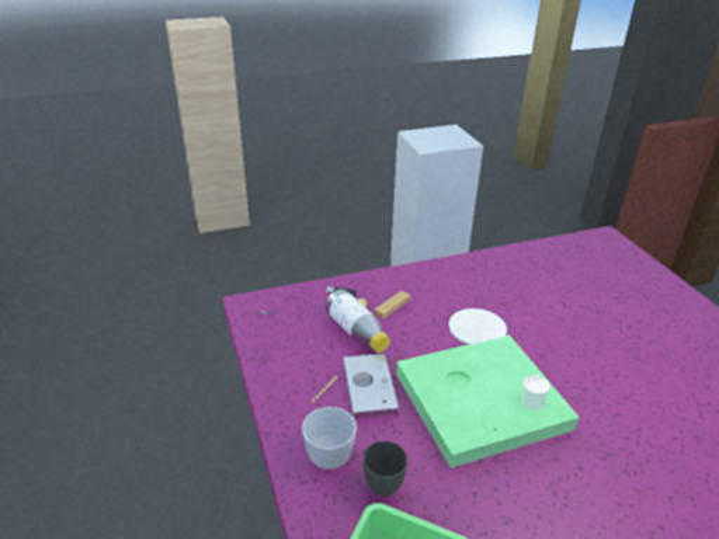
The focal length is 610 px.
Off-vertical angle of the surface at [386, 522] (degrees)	0
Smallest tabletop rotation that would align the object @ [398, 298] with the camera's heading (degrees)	42
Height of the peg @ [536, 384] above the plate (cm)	3.5
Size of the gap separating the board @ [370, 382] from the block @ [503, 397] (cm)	1.4
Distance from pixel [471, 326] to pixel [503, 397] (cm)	19.0
